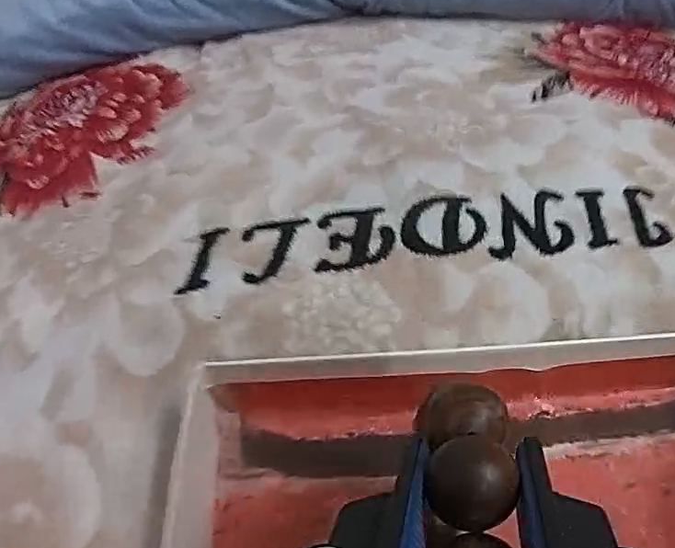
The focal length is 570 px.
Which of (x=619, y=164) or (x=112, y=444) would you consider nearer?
(x=112, y=444)

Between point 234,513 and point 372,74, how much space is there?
0.372 m

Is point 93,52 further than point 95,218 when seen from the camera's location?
Yes

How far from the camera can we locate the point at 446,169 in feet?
1.125

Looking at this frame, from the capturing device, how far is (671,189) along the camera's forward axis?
1.028 ft

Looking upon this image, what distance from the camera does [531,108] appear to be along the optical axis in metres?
0.397

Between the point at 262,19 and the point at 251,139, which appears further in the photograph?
the point at 262,19

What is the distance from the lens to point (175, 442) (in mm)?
227

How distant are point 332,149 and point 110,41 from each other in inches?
13.64

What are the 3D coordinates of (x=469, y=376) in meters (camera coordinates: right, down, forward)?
(0.049, 0.039, 0.208)

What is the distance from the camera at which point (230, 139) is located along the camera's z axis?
40.4cm

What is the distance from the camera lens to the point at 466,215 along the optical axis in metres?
0.309

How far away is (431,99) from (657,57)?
0.859ft

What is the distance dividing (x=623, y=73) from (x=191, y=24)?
0.431 m

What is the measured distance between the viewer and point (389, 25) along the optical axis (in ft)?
1.800

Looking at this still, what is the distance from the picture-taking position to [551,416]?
21.2 cm

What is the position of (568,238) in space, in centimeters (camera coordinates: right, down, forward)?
(12.5, -2.1, 29.2)

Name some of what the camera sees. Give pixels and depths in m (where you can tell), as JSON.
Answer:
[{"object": "shallow white tray", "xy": [545, 354], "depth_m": 0.204}, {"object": "brown wooden bead bracelet", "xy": [471, 484]}]
